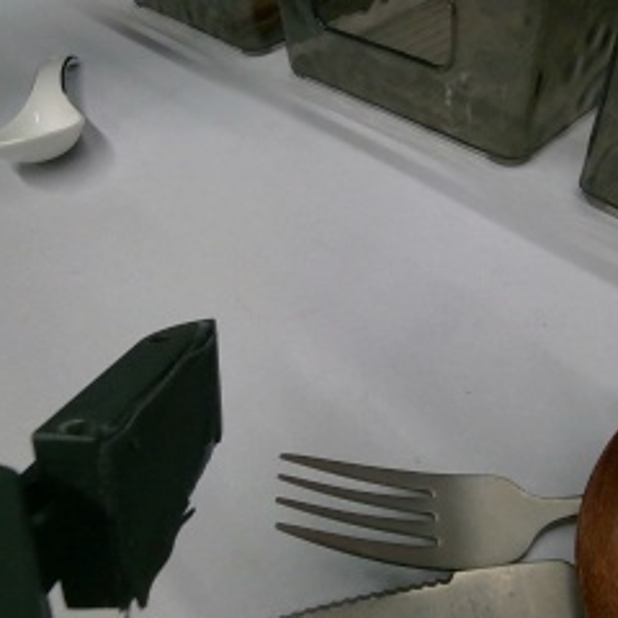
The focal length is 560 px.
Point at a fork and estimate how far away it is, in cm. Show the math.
Position in the image: (475, 521)
Endpoints: (421, 568), (431, 475)
Size in the image = √((431 − 421)² + (568 − 475)²) = 94 px
Physical size ≈ 2.2 cm
Depth = focal length × physical size / size in the image = 560 × 2.2 / 94 = 13.1 cm
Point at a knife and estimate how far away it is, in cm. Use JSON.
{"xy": [531, 588], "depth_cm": 12.2}
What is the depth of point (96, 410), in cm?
6.3
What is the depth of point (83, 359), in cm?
17.9
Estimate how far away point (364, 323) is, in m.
0.18
